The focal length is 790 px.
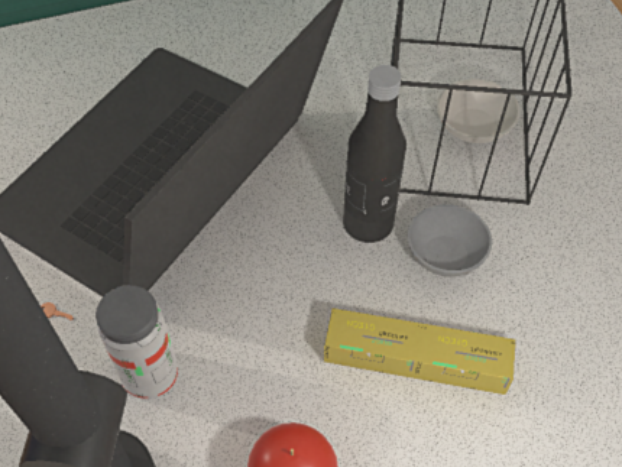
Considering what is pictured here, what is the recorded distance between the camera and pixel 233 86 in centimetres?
105.0

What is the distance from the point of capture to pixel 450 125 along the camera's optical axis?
101.7 centimetres

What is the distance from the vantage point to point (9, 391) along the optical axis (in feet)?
1.655

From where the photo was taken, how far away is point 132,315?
70.7cm

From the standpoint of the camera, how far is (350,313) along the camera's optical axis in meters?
0.823

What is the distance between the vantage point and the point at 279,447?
700 mm

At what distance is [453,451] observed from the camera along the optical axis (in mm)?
778

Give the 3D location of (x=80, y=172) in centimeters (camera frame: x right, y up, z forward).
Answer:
(-28.4, 7.5, 96.4)

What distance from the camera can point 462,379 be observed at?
0.803m

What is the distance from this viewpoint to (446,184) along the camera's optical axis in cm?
97.0

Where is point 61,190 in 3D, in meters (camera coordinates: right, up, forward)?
(-0.303, 0.053, 0.948)

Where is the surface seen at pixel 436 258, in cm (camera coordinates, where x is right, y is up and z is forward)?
(14.1, -2.8, 90.4)
